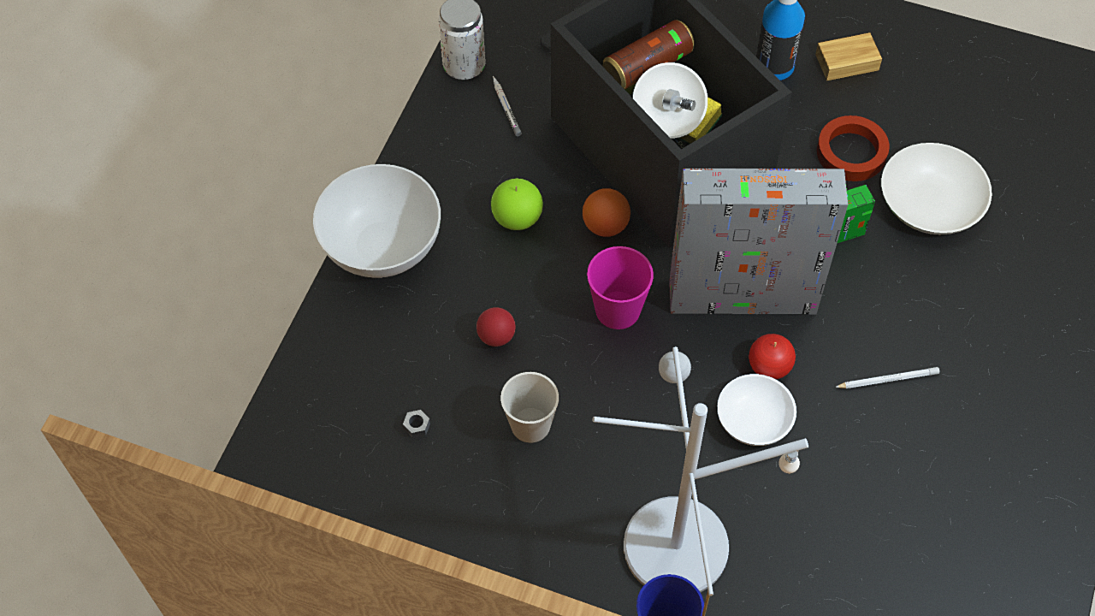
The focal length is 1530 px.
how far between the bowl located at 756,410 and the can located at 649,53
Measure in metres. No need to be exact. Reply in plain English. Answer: Roughly 0.5 metres in a straight line.
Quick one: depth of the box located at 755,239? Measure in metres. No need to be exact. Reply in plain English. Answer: Roughly 2.0 metres from the viewpoint.
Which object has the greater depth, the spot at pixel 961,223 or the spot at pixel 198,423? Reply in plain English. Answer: Looks like the spot at pixel 198,423.
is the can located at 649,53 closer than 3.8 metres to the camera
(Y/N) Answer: Y
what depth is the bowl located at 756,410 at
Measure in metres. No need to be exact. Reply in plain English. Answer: Roughly 2.1 metres.
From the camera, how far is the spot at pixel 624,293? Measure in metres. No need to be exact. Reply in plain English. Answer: The depth is 2.2 metres.
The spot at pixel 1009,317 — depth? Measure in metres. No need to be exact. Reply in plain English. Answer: 2.2 metres, roughly.
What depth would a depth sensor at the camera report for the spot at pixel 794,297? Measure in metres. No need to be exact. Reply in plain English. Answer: 2.2 metres.
